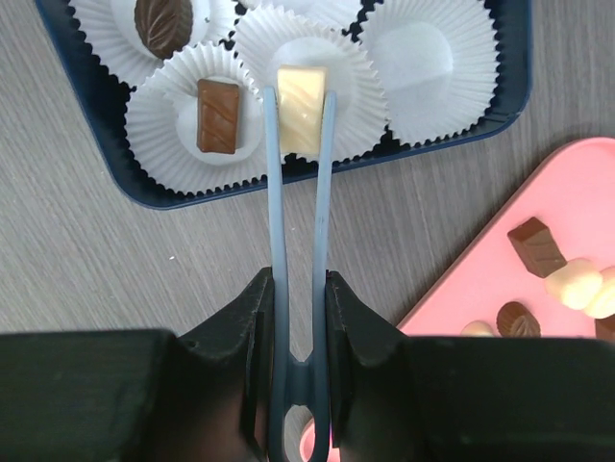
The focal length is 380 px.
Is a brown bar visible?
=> yes
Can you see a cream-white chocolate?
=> yes
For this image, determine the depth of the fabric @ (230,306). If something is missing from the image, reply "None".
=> None
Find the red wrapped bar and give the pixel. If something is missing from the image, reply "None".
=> None
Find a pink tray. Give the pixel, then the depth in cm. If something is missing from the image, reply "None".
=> (567,221), 23.8 centimeters
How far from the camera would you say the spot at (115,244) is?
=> roughly 22.9 centimeters
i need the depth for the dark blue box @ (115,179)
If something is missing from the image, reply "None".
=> roughly 15.6 centimeters
